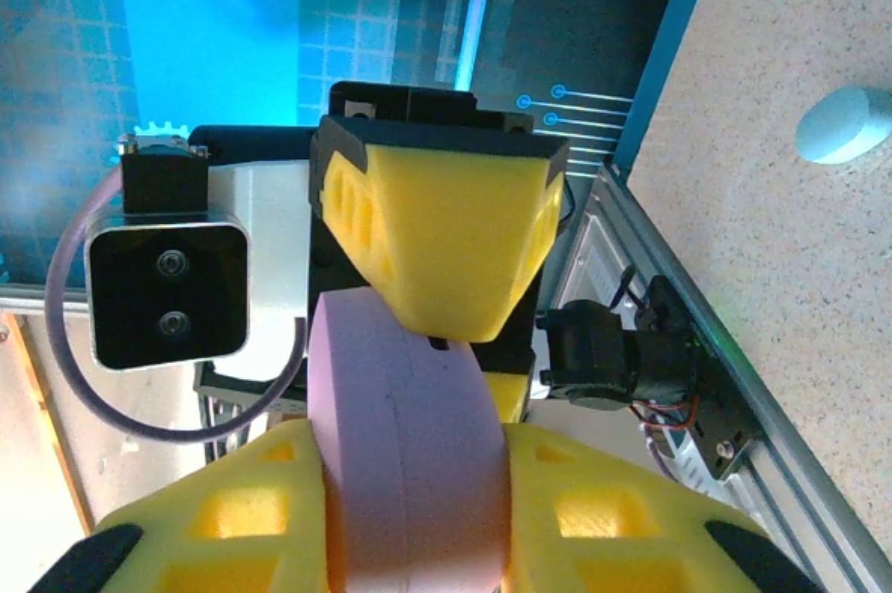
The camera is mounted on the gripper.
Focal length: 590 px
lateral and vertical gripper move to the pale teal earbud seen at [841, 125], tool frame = right by 27.1 centimeters, then down by 2.8 centimeters
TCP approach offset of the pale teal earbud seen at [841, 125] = 29.9 centimeters
